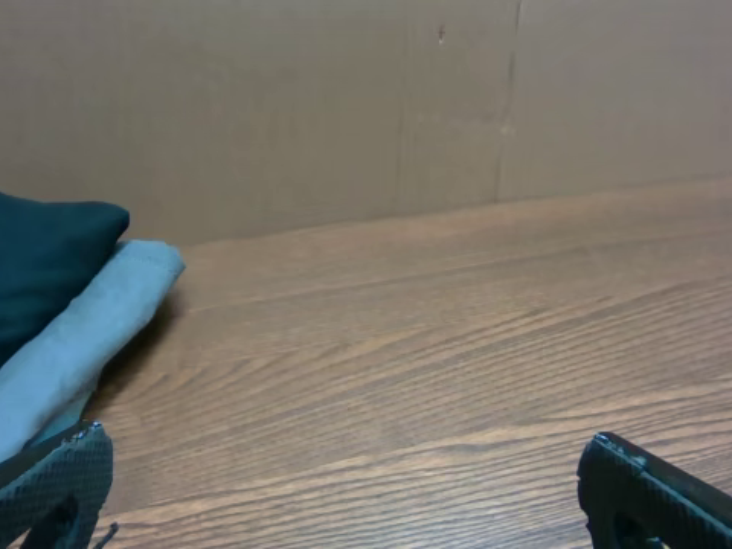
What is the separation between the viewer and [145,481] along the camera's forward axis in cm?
29.4

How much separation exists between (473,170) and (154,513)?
21.07 inches

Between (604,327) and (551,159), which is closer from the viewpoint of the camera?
(604,327)

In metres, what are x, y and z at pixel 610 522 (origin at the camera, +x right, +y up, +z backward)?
(0.043, -0.043, -0.087)

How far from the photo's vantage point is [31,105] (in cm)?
47.7

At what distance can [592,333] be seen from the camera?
42.2 cm

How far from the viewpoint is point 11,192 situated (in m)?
0.509

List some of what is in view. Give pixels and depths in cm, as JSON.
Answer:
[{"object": "plain brown wall", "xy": [316, 105], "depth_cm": 55.8}]

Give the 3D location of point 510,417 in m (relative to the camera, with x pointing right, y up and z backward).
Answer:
(0.098, -0.097, -0.339)

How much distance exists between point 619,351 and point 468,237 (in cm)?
23.7

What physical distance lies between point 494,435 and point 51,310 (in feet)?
1.020

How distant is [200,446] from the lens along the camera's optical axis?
31.8 cm

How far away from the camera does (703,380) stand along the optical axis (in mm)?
369

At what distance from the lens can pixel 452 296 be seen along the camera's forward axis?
47.7cm

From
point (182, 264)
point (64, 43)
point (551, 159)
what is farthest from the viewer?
point (551, 159)

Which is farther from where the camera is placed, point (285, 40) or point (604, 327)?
point (285, 40)

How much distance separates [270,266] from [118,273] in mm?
180

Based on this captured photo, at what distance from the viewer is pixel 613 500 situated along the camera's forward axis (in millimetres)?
86
